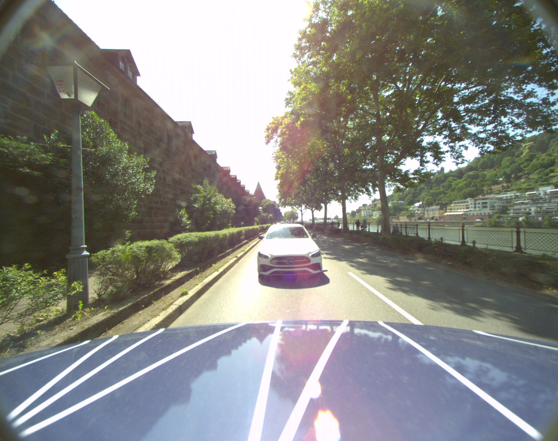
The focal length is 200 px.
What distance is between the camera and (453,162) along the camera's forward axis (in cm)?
1575

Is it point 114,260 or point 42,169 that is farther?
point 42,169

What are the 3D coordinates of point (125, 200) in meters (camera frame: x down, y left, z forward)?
(-0.85, 5.94, 7.51)

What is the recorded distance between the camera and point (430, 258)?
7.95 m

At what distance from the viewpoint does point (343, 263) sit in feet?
25.1

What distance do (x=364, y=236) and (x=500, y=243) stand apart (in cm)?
656

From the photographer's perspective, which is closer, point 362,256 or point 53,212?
point 53,212

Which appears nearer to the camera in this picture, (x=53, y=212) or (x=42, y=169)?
(x=42, y=169)

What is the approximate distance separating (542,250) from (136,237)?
1829 centimetres

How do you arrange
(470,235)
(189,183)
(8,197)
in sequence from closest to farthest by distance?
(8,197)
(470,235)
(189,183)

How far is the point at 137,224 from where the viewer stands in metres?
10.8

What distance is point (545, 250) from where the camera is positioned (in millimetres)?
7473

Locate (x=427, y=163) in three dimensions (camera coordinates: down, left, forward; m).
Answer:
(-5.55, -13.93, 18.51)

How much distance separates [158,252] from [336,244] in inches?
468

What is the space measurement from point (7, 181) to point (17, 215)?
2.62 feet

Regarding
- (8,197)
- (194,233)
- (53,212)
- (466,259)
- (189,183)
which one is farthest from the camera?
(189,183)

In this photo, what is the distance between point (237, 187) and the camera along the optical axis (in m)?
37.5

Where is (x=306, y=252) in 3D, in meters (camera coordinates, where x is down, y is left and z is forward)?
(0.85, -0.74, 5.54)

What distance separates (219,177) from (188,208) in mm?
12329

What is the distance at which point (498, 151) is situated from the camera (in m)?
12.8

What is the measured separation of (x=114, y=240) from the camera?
9293mm

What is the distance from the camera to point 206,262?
6.59 metres

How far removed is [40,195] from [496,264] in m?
12.5
